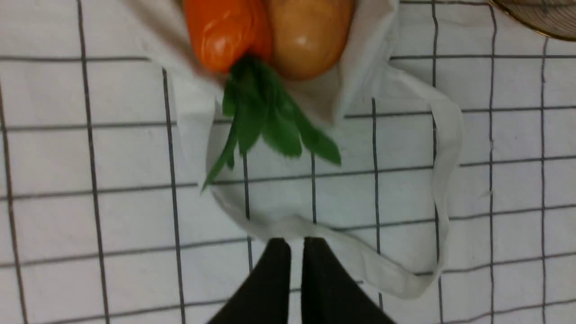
distance camera the carrot located at (x=223, y=32)
Measure in millimeters. Just the number. -> 187
distance camera pixel (x=112, y=149)
Measure in millimeters. Just the number. -> 256
distance camera pixel (x=391, y=90)
Measure in millimeters. Just the number. -> 292
distance camera pixel (x=390, y=139)
Measure in millimeters. Just the number. -> 298
